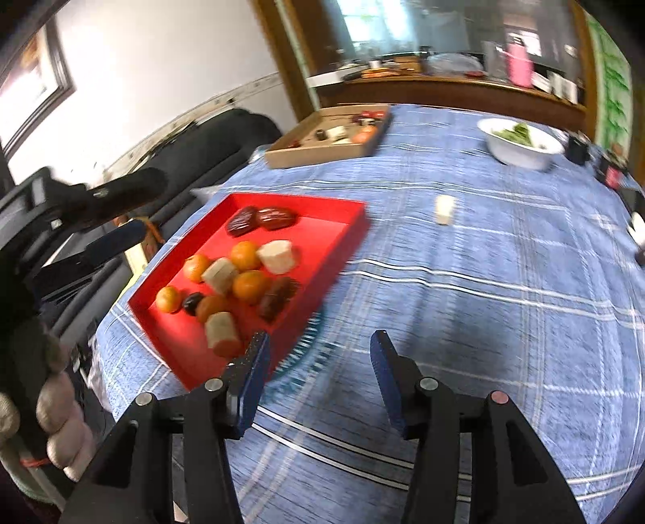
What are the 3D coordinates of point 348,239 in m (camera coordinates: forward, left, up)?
(0.222, -0.024, 0.028)

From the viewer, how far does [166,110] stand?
3.045ft

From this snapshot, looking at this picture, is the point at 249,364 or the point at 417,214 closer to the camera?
the point at 249,364

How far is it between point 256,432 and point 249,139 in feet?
4.227

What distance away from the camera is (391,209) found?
27.2 centimetres

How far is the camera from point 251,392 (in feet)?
0.254

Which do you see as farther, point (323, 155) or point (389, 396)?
point (323, 155)

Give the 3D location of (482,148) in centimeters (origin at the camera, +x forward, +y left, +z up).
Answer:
(32.5, -28.0, 21.2)

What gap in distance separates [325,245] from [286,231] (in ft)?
0.204

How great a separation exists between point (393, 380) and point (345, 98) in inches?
45.68

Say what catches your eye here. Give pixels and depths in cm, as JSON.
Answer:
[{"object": "red tray", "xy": [346, 210], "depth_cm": 25.6}, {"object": "cardboard box", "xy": [322, 155], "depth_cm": 38.4}]

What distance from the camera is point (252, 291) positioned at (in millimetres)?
216

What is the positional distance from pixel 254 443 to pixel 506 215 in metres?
0.320

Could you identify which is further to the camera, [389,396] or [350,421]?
[350,421]

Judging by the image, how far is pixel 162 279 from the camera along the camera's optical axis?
29.1cm

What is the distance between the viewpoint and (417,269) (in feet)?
0.673

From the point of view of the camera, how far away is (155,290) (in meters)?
0.284

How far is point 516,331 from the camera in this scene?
0.139 meters
